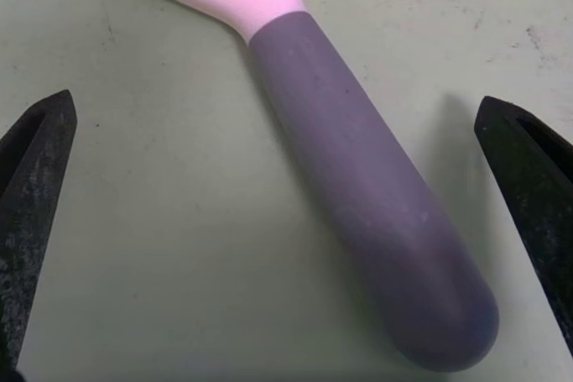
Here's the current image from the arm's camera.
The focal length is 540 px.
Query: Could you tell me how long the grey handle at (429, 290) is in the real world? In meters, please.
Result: 0.085
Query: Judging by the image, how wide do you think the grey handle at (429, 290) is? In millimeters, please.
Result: 21
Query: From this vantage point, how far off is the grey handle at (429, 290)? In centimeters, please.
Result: 10.9
